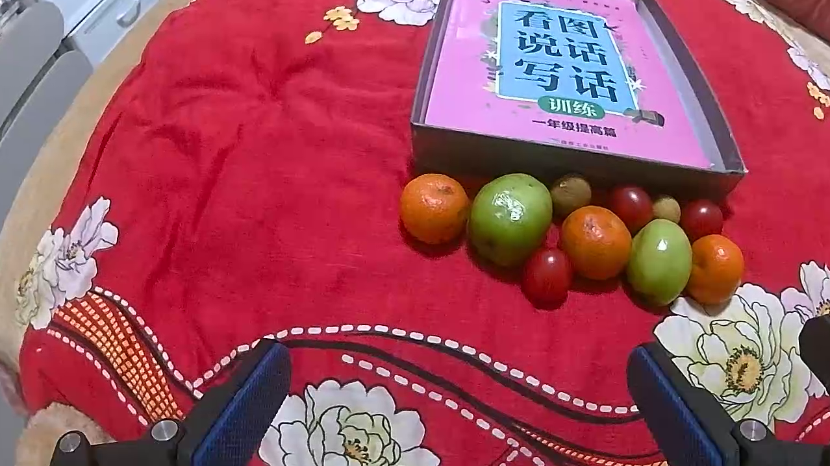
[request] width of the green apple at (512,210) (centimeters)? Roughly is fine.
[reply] 4 cm
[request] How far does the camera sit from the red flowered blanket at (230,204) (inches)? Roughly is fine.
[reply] 9 in
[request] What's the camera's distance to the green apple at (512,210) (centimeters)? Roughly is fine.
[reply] 21 cm
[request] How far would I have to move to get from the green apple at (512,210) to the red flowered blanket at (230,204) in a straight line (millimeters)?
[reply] 175 mm
